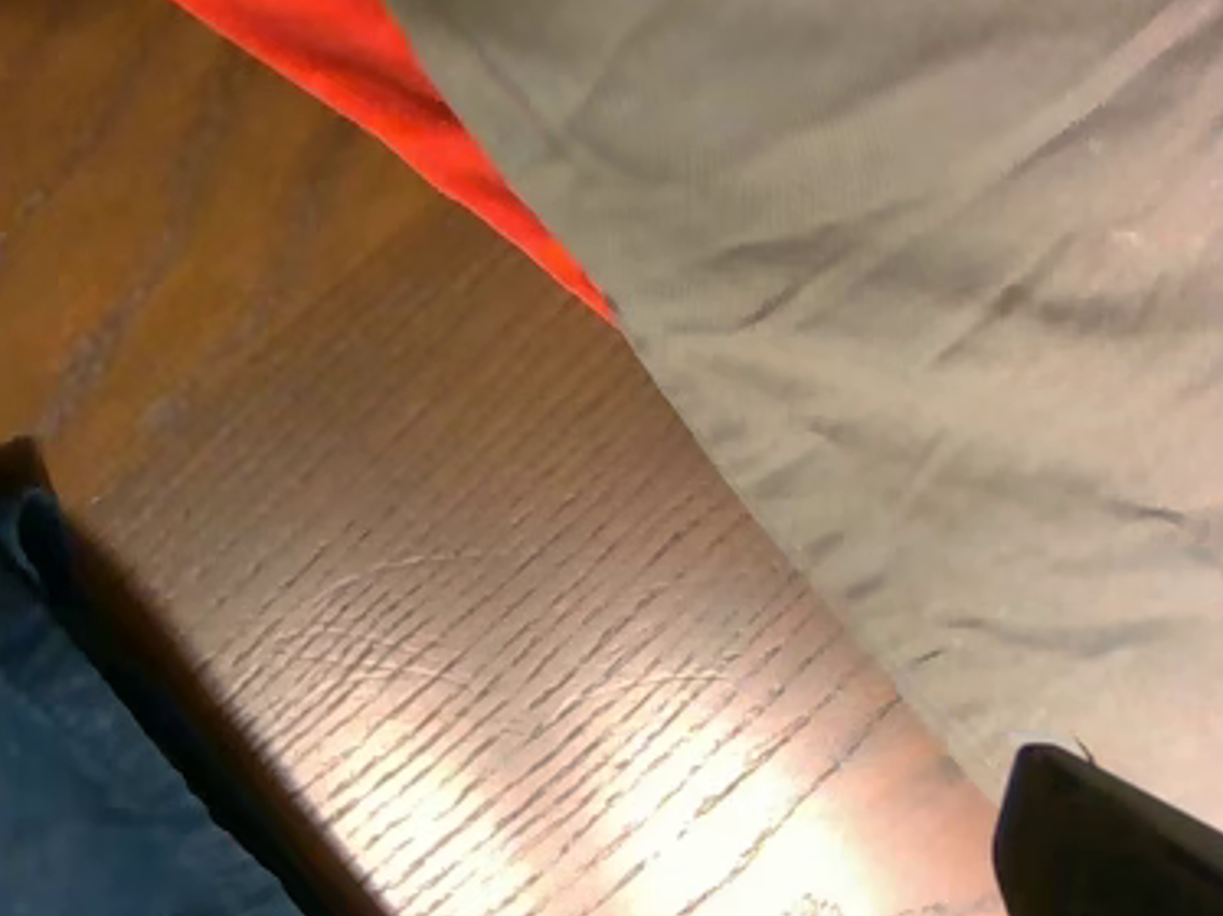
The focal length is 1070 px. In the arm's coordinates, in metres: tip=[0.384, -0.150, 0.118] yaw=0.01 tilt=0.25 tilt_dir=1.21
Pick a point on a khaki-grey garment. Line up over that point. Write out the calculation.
Khaki-grey garment: pixel (1012, 155)
Where the gripper would land: (413, 500)
Error right in the image ≈ 0.109 m
Error up in the image ≈ 0.069 m
Image right, in the arm's axes = (cos(yaw), sin(yaw)) = (cos(0.01), sin(0.01)) = (1.000, 0.010)
Image up, in the arm's axes = (-sin(yaw), cos(yaw)) = (-0.010, 1.000)
Move = error right × image right + error up × image up = 0.109 × (1.000, 0.010) + 0.069 × (-0.010, 1.000) = (0.108, 0.070) m
New position = tip + move = (0.384, -0.150) + (0.108, 0.070) = (0.492, -0.080) m
Length of the move = √(0.108² + 0.070²) = 0.129 m
Lined up before moving (within 0.02 m)? 0.129 ≥ 0.02, so no
